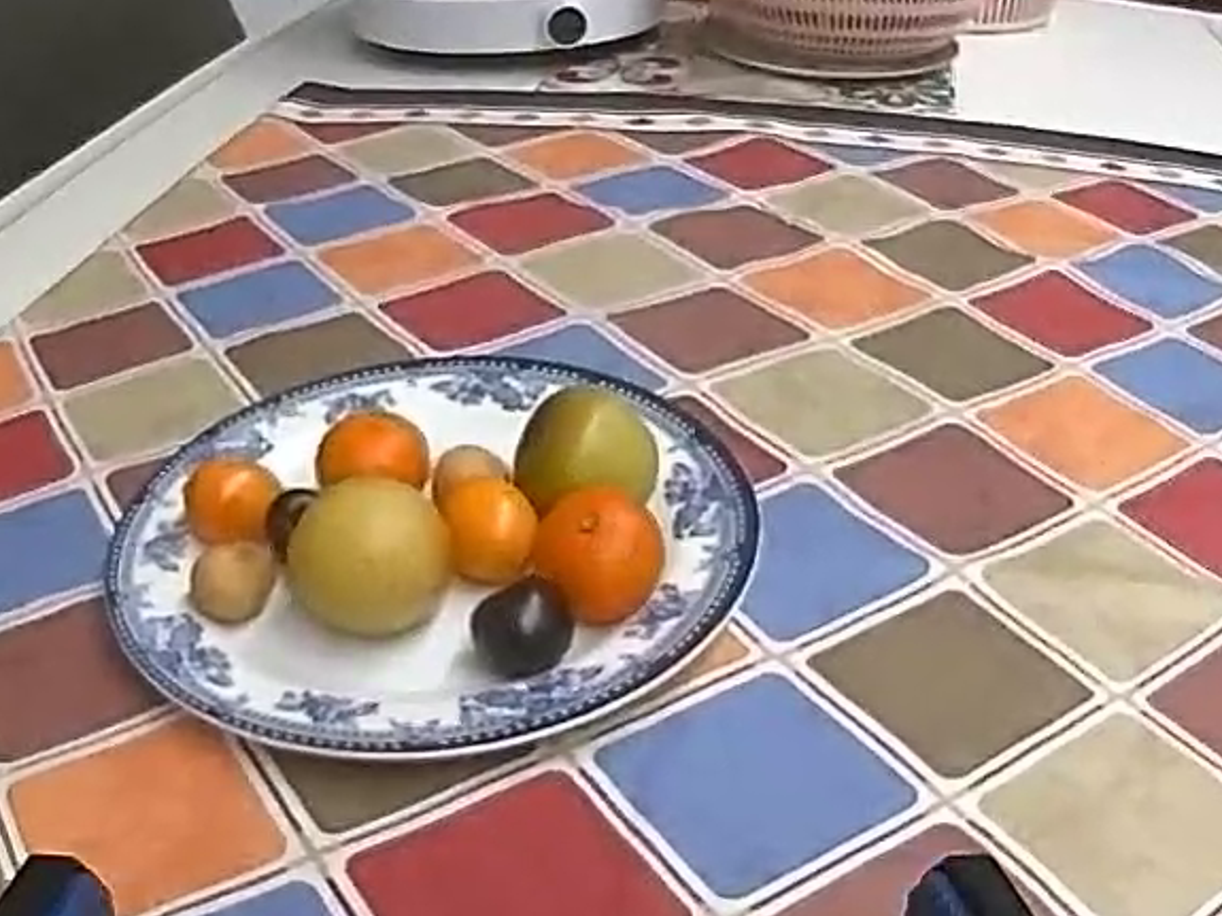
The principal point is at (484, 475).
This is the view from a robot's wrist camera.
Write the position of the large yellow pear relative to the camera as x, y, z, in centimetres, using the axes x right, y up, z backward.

[-4.1, -1.2, -38.5]

